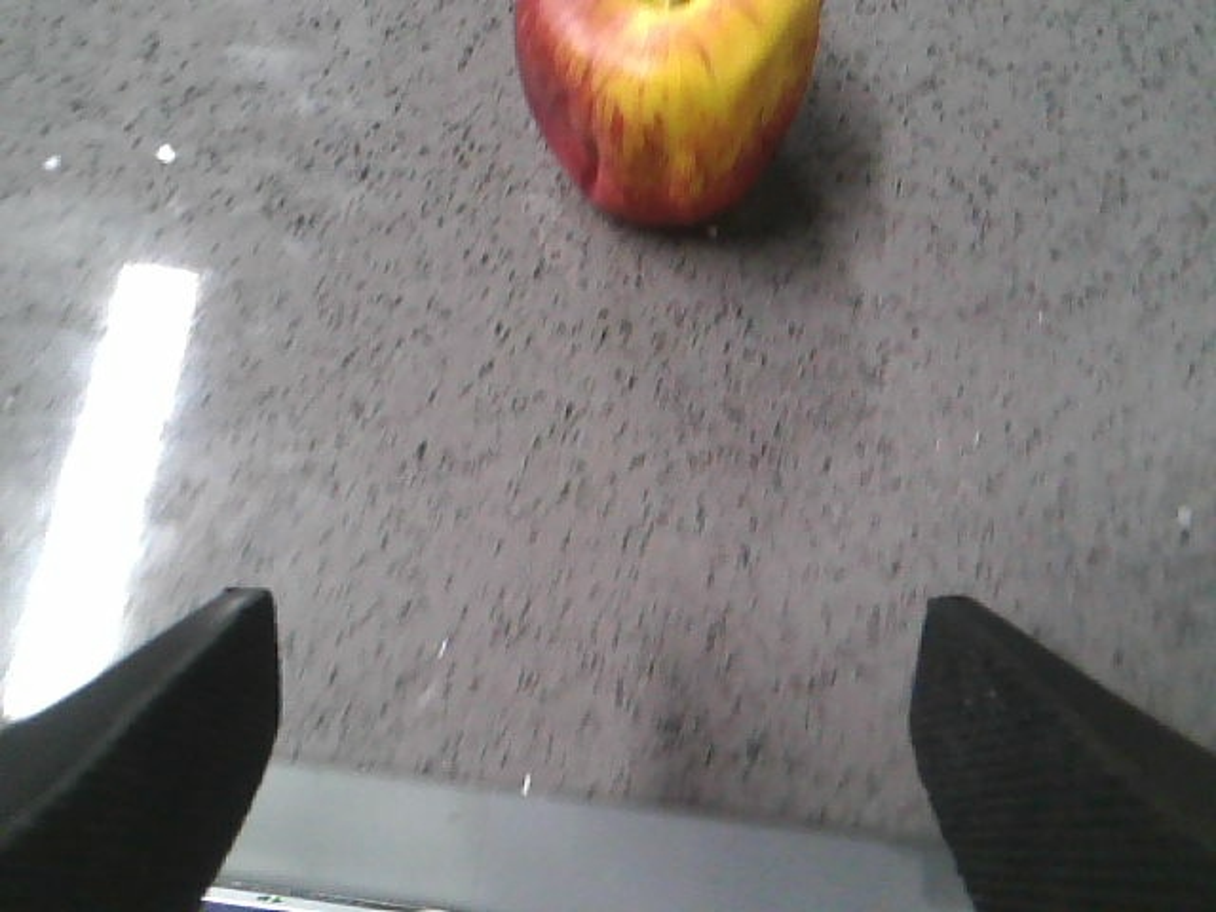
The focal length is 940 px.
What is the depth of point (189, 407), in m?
0.244
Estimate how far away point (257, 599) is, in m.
0.109
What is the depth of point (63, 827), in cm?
7.2
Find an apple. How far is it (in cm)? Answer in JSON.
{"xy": [665, 103], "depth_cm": 21.0}
